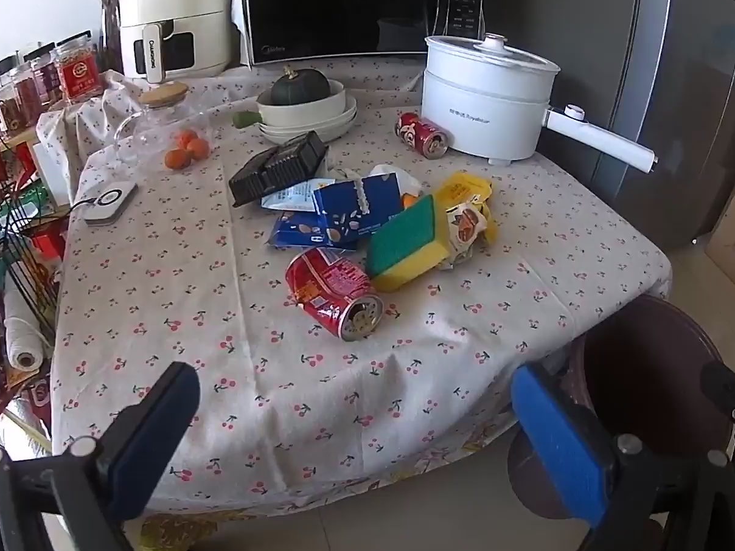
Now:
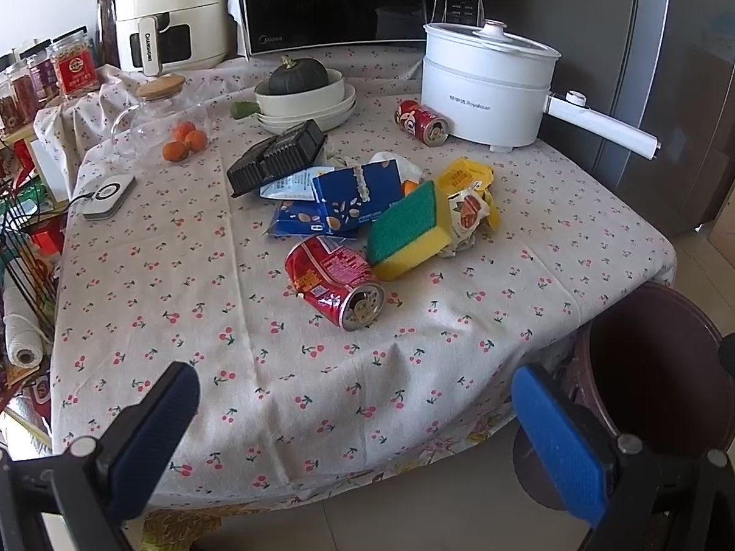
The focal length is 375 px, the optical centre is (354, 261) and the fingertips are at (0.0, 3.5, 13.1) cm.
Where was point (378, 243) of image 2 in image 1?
[377, 255]
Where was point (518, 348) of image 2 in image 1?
[513, 360]
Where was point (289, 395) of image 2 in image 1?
[288, 403]
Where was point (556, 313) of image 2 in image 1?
[551, 326]
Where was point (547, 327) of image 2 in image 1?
[542, 339]
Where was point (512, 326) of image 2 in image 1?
[508, 338]
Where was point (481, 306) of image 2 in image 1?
[477, 318]
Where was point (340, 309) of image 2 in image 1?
[339, 320]
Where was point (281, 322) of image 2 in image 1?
[281, 331]
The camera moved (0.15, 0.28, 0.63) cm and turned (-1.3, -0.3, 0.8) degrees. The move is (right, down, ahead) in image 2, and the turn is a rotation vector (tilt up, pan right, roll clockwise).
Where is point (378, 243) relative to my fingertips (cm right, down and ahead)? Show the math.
Same point in image 1: (377, 255)
Lens distortion: small
Without the rotation = (377, 255) rotated by (1.3, 0.3, -0.8) degrees = (379, 246)
Disparity in y = 246 - 243 = 3 px, too small to triangulate
Depth by eye ≈ 34.9 cm
Right of the camera = (x - centre x) × depth / focal length = (378 - 354) × 34.9 / 375 = 2.2 cm
Down from the camera = (y - centre y) × depth / focal length = (243 - 261) × 34.9 / 375 = -1.7 cm
From the fingertips = (right, down, depth) - fingertips = (2.2, -1.7, 34.9) - (0.0, 3.5, 13.1) = (2.2, -5.2, 21.8) cm
Between the fingers? no
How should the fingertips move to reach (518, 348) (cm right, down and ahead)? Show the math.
Same point in image 1: (513, 360)
Lens distortion: too large to triangulate
Depth by eye ≈ 28.8 cm
Right of the camera ≈ 13.8 cm
Down from the camera ≈ 7.4 cm
From the fingertips = (right, down, depth) - fingertips = (13.8, 7.4, 28.8) - (0.0, 3.5, 13.1) = (13.8, 3.9, 15.7) cm
Between the fingers? no
